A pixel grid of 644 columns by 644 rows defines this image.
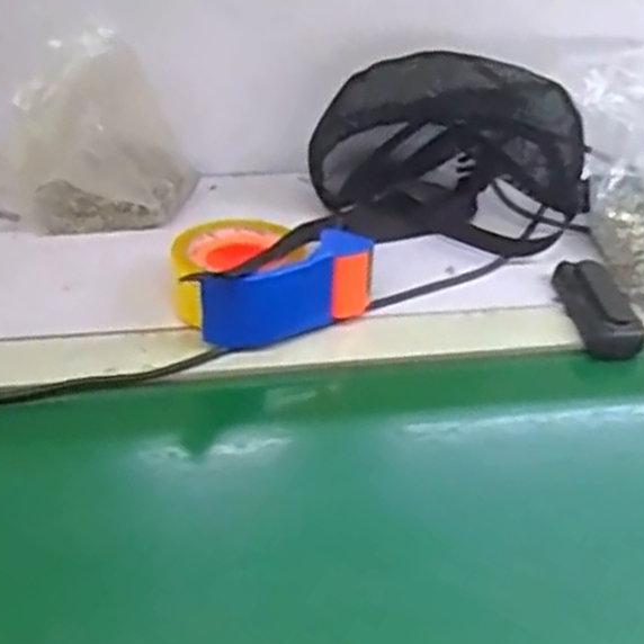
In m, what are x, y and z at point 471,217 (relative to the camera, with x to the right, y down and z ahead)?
(0.146, -0.102, 0.869)

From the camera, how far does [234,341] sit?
676 mm

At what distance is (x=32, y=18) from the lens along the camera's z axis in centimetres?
108.2

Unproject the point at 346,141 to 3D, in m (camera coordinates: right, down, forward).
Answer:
(0.022, -0.168, 0.826)

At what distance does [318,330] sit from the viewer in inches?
27.46

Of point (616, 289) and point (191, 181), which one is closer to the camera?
point (616, 289)

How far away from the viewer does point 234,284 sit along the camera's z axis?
64.5 cm

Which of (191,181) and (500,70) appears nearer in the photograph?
(500,70)

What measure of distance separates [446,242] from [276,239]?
18.9cm

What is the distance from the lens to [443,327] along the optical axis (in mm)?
734

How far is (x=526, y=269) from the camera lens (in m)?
0.799

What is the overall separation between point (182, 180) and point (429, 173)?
0.266m

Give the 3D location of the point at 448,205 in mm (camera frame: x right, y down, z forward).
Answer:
(124, -113, 867)

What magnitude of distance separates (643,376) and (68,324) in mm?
485

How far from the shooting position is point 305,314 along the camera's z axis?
68.7 centimetres

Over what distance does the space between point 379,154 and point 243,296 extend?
0.265 m

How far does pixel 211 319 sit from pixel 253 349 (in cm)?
4.5

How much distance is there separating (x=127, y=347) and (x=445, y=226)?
346mm

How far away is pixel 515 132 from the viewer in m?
0.873

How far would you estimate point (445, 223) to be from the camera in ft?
2.827
